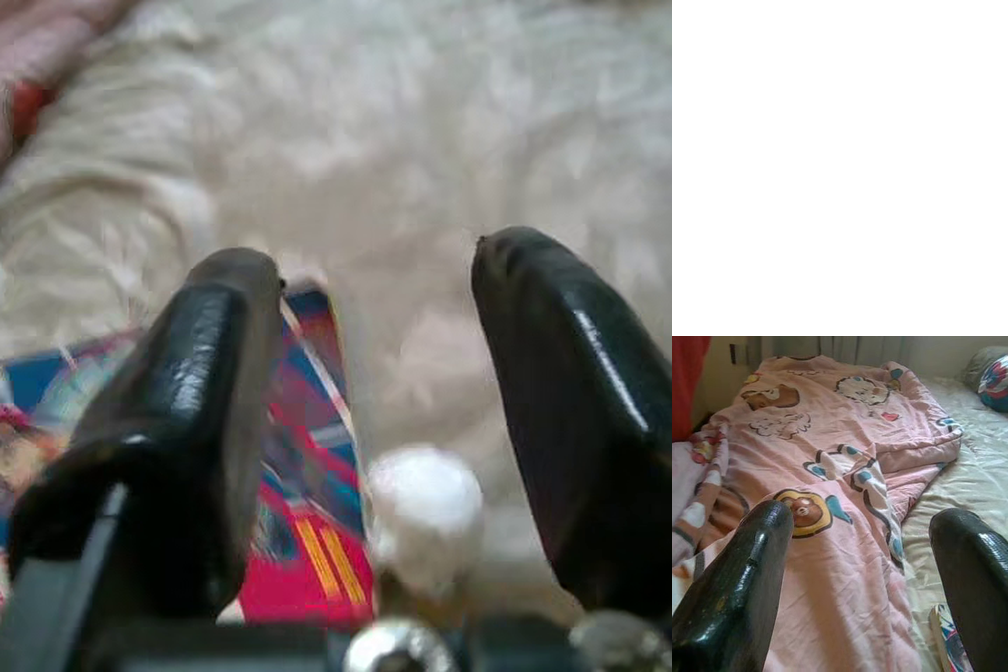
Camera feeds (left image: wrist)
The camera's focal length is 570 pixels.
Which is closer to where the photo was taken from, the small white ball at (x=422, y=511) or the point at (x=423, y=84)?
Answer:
The closer one is the small white ball at (x=422, y=511).
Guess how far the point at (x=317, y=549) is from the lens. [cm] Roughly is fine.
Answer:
The depth is 21 cm.
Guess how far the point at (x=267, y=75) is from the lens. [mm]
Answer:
It's 352 mm away.
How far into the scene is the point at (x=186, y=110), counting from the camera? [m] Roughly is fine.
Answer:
0.35 m, roughly.
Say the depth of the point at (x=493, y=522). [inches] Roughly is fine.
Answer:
The camera is 8 in from the point at (x=493, y=522).
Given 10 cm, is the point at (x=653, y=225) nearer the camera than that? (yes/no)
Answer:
No.
